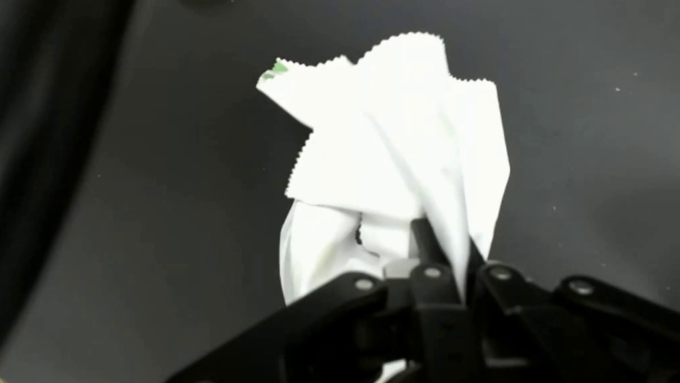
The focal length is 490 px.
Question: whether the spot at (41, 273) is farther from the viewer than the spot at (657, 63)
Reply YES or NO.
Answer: YES

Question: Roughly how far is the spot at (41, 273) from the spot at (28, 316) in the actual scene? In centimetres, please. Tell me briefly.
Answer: Estimated: 4.2 cm.

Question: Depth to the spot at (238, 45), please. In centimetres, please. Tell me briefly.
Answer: About 30.3 cm.

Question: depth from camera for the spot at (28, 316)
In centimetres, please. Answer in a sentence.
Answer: That's 37.6 cm.

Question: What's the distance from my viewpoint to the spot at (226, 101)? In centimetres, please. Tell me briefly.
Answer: 31.5 cm from the camera.

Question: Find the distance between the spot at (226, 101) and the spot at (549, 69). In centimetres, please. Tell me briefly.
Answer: approx 20.4 cm

